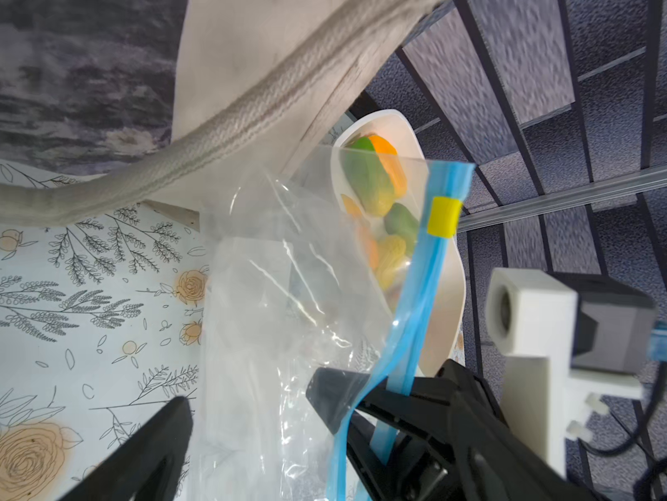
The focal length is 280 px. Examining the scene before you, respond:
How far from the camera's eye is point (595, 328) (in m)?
0.110

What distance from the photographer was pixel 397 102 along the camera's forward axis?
526 millimetres

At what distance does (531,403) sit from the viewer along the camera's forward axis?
127 mm

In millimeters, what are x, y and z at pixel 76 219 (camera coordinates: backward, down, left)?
(-118, -13, 114)

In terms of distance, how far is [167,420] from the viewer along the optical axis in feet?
0.258

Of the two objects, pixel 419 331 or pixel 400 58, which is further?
pixel 400 58

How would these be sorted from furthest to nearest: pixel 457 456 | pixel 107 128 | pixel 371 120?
pixel 371 120, pixel 107 128, pixel 457 456

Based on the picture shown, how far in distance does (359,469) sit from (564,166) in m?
0.767

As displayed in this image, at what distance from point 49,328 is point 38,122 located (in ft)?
0.460

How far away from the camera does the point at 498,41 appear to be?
425 mm

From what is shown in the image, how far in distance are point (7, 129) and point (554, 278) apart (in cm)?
23.5

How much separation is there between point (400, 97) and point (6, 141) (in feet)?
1.735

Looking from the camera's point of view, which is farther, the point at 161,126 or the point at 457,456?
the point at 161,126

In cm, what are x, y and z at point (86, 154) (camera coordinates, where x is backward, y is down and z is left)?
(-12.9, -4.4, 12.1)

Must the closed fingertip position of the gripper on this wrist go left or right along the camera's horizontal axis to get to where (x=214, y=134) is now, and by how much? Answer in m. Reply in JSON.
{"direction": "left", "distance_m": 0.041}

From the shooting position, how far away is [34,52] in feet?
0.290

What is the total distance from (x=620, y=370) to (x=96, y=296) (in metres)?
0.296

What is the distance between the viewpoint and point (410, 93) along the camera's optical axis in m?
0.508

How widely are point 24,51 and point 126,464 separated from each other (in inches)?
4.87

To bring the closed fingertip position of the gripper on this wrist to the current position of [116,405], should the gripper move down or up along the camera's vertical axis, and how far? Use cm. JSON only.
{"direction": "down", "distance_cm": 5.7}

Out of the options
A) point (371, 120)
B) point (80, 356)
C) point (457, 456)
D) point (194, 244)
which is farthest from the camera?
point (371, 120)

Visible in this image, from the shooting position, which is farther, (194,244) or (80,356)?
(194,244)

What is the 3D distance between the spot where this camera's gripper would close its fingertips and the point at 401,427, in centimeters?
6.8

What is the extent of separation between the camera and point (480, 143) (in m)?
0.611

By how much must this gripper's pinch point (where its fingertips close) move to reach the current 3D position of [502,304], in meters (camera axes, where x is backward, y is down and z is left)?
(-0.037, -0.027, -0.082)

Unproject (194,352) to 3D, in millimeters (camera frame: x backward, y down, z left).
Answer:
(-245, 85, 125)

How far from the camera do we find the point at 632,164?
2.098 feet
